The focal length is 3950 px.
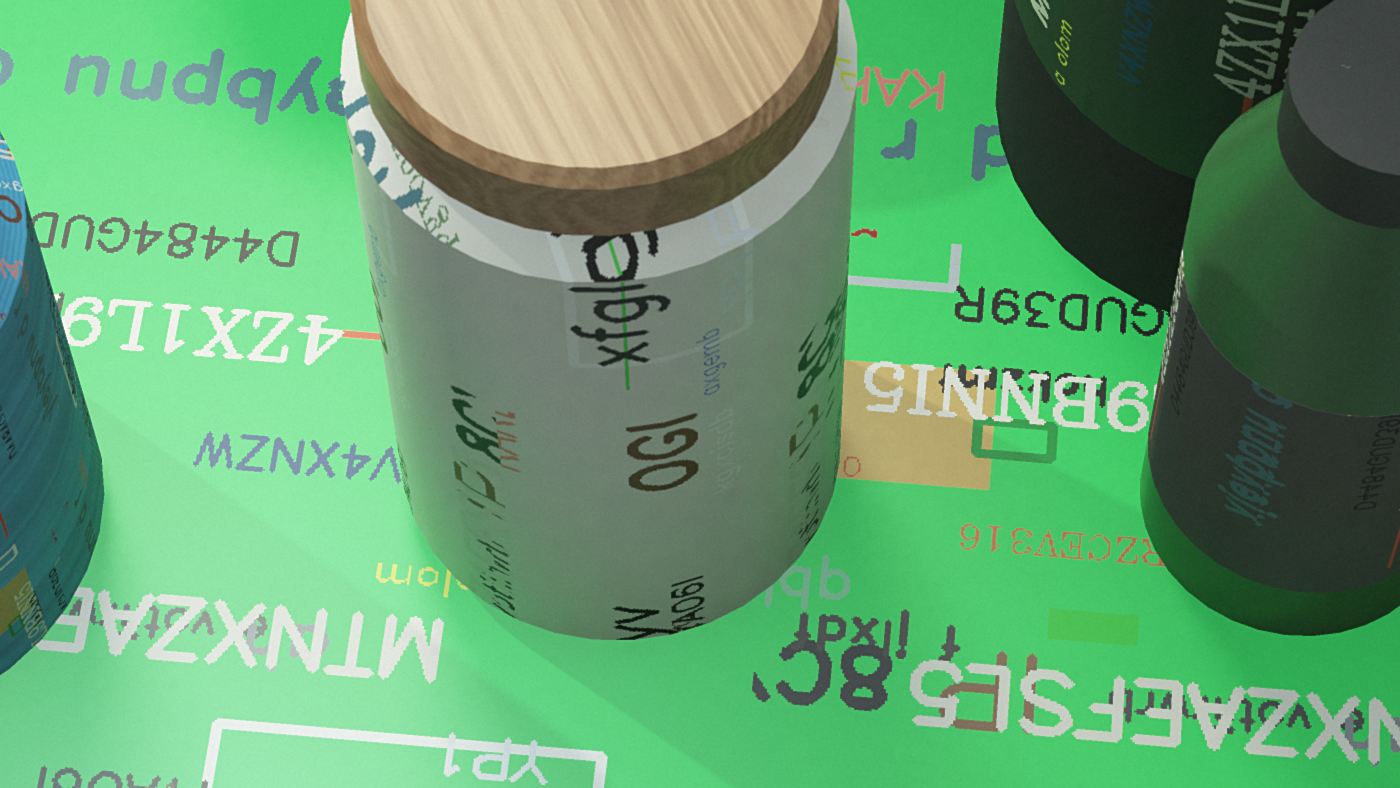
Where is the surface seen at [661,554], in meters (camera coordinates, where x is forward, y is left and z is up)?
(0.578, 0.006, -0.024)

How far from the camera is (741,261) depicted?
0.52 m

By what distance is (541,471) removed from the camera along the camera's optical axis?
55.7 cm

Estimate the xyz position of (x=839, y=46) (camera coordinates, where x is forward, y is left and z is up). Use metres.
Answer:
(0.525, -0.019, 0.046)

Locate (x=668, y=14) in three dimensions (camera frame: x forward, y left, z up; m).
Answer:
(0.506, 0.004, 0.049)

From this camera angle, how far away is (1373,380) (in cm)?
53.9

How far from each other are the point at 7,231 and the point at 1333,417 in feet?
0.61

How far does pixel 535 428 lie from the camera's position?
546mm

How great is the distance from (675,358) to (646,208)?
35mm

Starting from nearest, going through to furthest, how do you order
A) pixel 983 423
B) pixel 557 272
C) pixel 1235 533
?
pixel 557 272
pixel 1235 533
pixel 983 423

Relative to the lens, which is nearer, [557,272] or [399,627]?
[557,272]

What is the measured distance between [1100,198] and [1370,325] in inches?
3.76

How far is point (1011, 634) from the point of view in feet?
2.00

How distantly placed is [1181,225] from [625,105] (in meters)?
0.14

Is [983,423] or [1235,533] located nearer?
[1235,533]

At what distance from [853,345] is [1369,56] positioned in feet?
0.45

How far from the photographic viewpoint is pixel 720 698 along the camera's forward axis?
0.60 metres

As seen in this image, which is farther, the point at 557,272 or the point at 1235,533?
the point at 1235,533

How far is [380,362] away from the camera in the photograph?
2.077ft

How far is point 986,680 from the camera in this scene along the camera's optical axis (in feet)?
1.98

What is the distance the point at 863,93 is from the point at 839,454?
7.5 cm

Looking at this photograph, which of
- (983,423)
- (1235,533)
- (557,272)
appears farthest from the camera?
(983,423)

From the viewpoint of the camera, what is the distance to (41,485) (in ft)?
1.89
